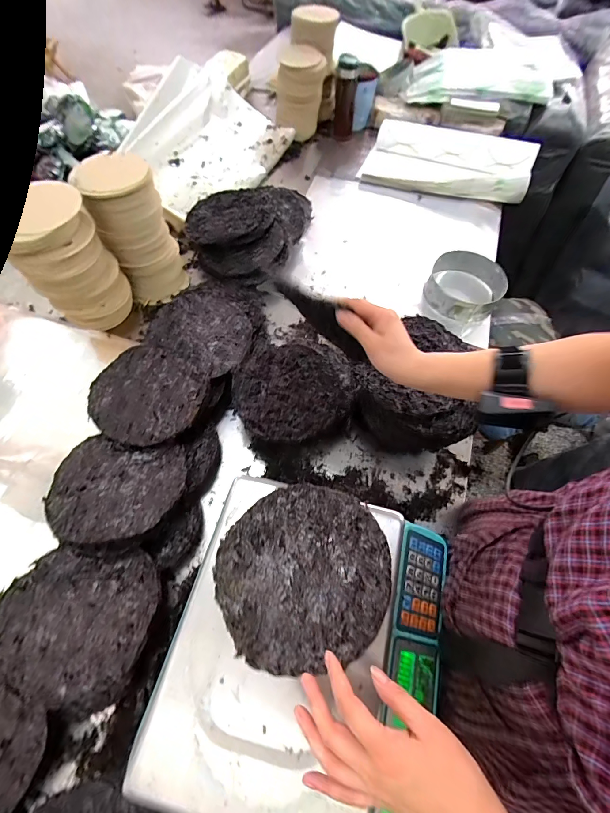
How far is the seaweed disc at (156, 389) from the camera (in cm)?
60.5
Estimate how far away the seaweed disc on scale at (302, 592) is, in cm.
39.9
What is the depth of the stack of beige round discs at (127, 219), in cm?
74.9
